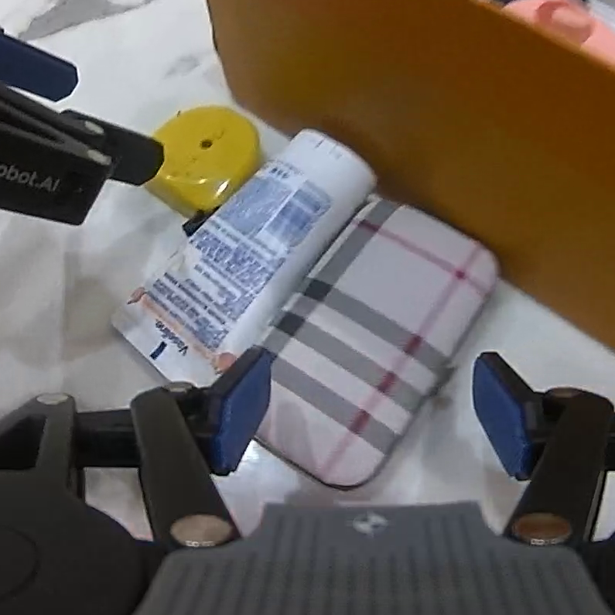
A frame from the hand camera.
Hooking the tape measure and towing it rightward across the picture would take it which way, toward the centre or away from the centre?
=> toward the centre
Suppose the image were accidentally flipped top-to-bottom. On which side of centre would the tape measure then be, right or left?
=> left
